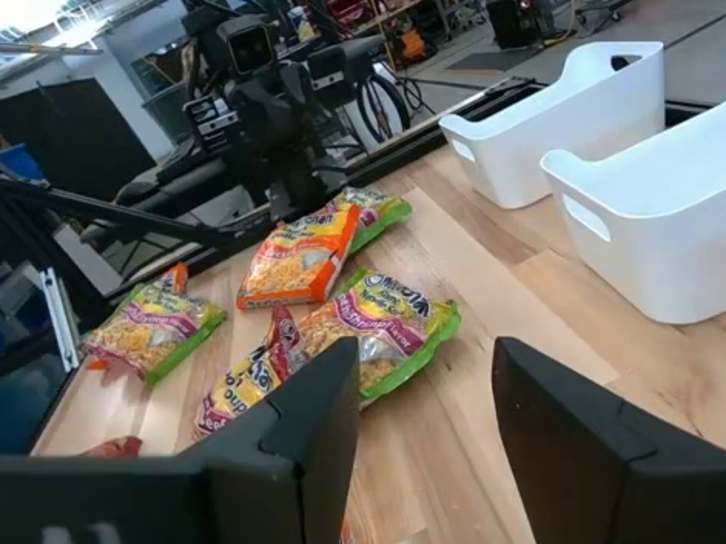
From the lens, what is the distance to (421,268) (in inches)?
17.91

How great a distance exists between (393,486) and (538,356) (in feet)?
0.70

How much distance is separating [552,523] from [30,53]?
514.1 centimetres

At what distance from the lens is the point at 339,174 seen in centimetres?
74.8

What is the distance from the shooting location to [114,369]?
1.849 ft

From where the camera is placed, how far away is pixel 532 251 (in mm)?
400

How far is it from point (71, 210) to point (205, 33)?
1.105 feet

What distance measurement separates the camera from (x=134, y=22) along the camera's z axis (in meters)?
4.22

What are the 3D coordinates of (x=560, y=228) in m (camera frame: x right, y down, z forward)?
(0.166, -0.036, 0.411)

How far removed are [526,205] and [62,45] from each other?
15.805 ft

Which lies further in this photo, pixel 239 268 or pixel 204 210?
pixel 204 210

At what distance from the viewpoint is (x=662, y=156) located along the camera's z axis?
37.1cm

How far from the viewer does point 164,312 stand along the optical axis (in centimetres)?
58.5

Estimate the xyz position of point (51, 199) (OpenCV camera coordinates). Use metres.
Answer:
(-0.433, -0.101, 0.700)

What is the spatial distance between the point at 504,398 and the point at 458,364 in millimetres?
245

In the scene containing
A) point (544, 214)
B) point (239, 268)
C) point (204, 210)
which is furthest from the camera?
point (204, 210)

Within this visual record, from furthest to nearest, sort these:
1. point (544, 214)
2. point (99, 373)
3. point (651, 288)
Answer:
1. point (99, 373)
2. point (544, 214)
3. point (651, 288)

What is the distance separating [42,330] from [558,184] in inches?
31.65

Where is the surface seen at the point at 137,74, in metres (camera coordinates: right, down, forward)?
(-1.947, -1.709, 4.340)

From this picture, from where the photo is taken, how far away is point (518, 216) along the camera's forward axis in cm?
45.4

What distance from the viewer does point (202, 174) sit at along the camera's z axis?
127.2 centimetres

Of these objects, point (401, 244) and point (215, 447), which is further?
point (401, 244)

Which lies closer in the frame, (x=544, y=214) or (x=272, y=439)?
(x=272, y=439)
